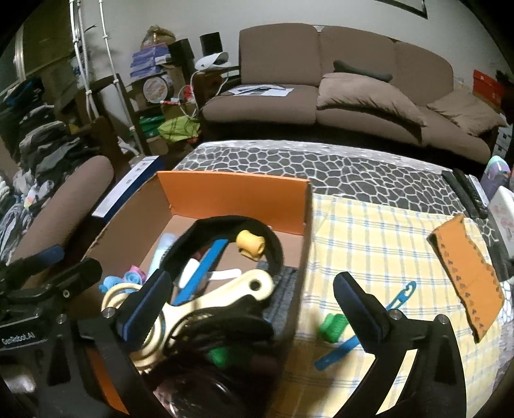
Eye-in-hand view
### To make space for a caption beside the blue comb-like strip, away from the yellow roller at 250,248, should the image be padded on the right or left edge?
Right

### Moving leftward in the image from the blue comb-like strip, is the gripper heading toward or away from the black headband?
Toward

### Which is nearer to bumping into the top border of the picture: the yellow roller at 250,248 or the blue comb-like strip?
The yellow roller

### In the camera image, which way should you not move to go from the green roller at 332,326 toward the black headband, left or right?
Right

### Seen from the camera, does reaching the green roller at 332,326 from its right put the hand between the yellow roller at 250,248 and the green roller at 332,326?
No

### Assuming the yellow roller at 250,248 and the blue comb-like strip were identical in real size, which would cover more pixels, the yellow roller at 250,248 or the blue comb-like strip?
The blue comb-like strip

